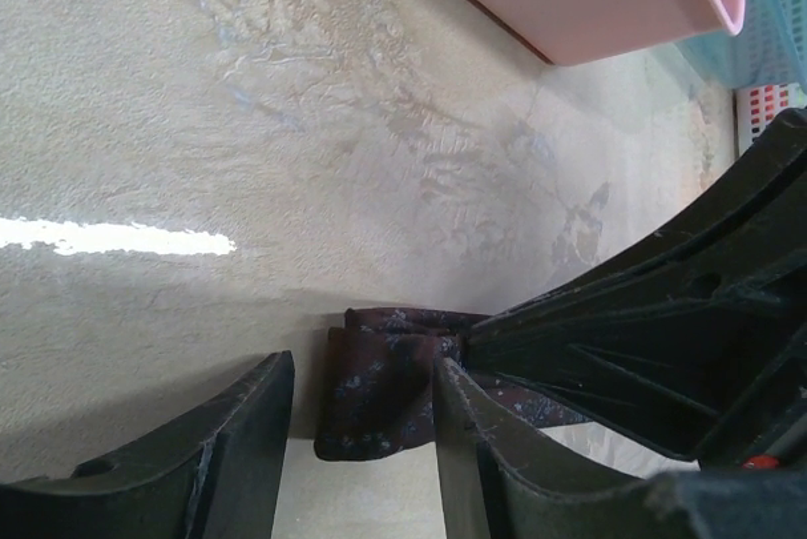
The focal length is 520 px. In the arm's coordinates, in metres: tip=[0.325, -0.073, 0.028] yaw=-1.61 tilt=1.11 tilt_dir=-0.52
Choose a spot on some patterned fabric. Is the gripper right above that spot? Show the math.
Patterned fabric: pixel (383, 353)
Where the gripper would land: (344, 365)
Offset right in the picture ≈ 0.012 m
Offset up in the picture ≈ 0.002 m
Picture right, in the arm's axes = (cos(yaw), sin(yaw)) = (cos(-1.61), sin(-1.61)) = (-0.039, -0.999)
Picture up, in the arm's axes = (-sin(yaw), cos(yaw)) = (0.999, -0.039)
Move = offset right * picture right + offset up * picture up = 0.012 * (-0.039, -0.999) + 0.002 * (0.999, -0.039) = (0.002, -0.012) m
Goal = tip + move = (0.325, -0.073) + (0.002, -0.012) = (0.327, -0.085) m
Length of the move = sqrt(0.002^2 + (-0.012)^2) = 0.012 m
Lined up (within 0.02 m)? 0.012 < 0.02, so yes
